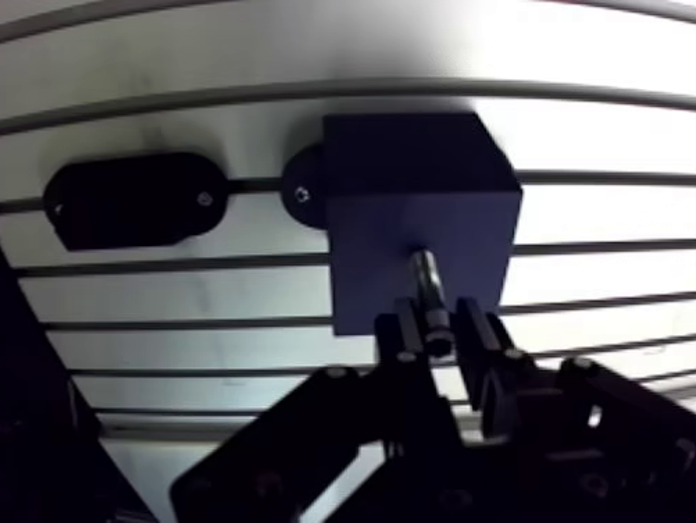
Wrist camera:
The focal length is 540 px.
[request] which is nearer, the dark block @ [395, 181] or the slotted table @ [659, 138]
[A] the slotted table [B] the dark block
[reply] [B]
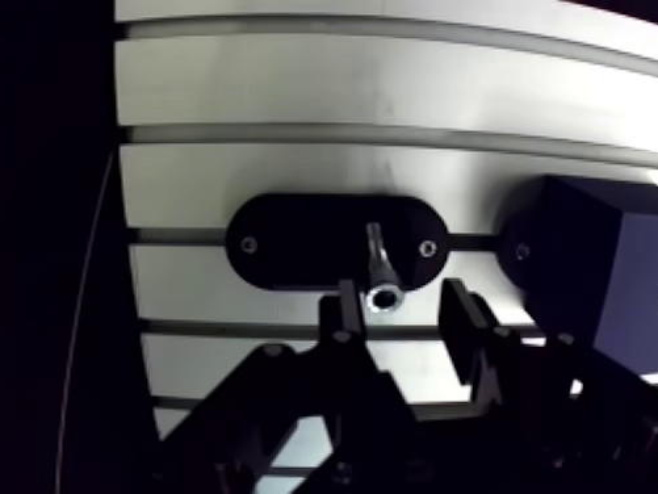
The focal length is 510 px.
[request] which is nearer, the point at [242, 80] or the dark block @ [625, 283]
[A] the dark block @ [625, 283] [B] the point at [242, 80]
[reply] [A]
